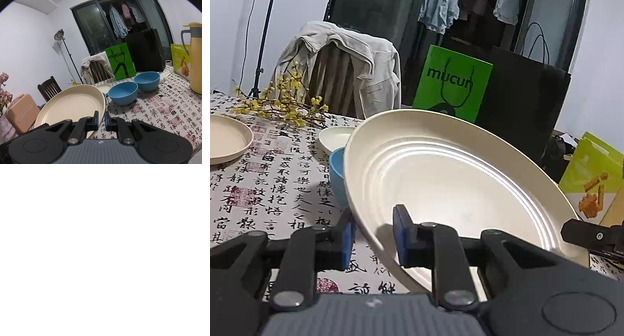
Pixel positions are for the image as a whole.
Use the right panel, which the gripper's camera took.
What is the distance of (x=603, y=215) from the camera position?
0.625m

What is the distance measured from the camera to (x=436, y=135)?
258 mm

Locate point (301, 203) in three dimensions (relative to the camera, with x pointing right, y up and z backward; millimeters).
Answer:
(-174, -58, -420)

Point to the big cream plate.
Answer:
(456, 178)

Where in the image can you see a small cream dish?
(336, 136)

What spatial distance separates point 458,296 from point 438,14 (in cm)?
290.4

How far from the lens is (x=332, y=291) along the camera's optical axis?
0.298 metres

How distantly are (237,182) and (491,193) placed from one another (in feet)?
1.244

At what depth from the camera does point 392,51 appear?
1.368 m

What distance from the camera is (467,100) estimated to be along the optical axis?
777 millimetres

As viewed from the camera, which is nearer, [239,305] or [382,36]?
[239,305]

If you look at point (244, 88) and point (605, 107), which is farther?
point (605, 107)

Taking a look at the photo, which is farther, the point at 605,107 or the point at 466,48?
the point at 466,48

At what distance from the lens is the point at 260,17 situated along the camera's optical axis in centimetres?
148.2

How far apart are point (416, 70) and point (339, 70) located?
65.49 inches

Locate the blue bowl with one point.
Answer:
[337,173]

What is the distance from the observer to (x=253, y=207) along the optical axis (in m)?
0.367

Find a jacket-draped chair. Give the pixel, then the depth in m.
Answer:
(339, 69), 1.360 m

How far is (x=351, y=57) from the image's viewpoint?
4.427ft

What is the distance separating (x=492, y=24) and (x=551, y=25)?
1129mm

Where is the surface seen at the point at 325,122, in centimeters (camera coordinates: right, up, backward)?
(-24.6, 12.2, -75.8)
